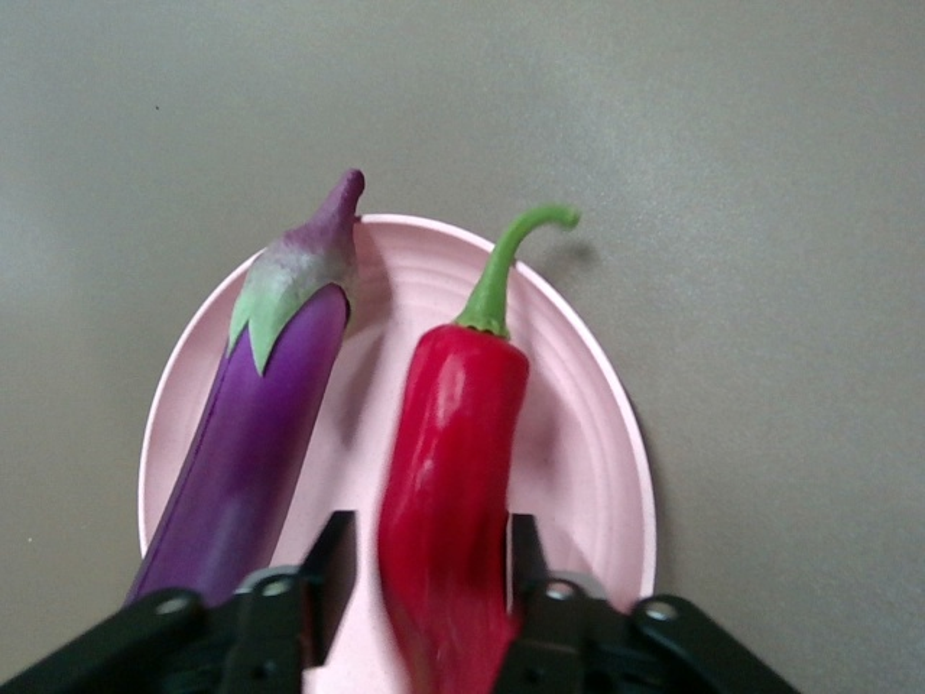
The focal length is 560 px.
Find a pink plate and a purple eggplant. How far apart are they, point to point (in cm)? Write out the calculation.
Pink plate: pixel (580, 476), depth ≈ 17.3 cm
Purple eggplant: pixel (220, 527), depth ≈ 17.4 cm
Gap across the image ≈ 11.3 cm
Depth gap = 17.4 - 17.3 = 0.1 cm
Distance = sqrt(gap across the image^2 + depth gap^2) = sqrt(11.3^2 + 0.1^2) = 11.3 cm
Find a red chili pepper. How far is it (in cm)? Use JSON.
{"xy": [444, 502], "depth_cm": 13.4}
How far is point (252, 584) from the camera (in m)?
0.118
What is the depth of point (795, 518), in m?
0.160
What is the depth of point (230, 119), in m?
0.257
